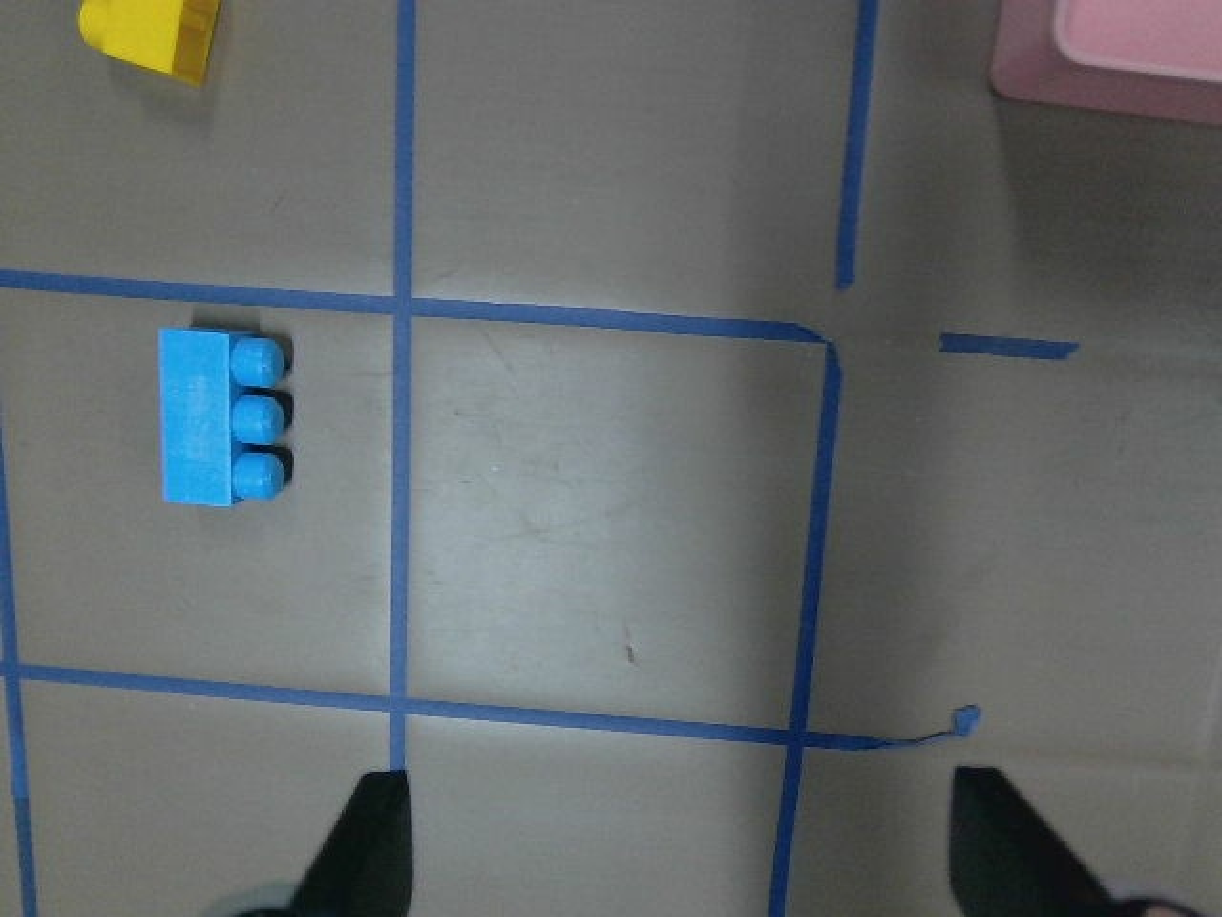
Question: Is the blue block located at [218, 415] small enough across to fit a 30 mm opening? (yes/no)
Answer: no

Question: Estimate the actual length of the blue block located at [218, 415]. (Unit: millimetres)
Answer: 94 mm

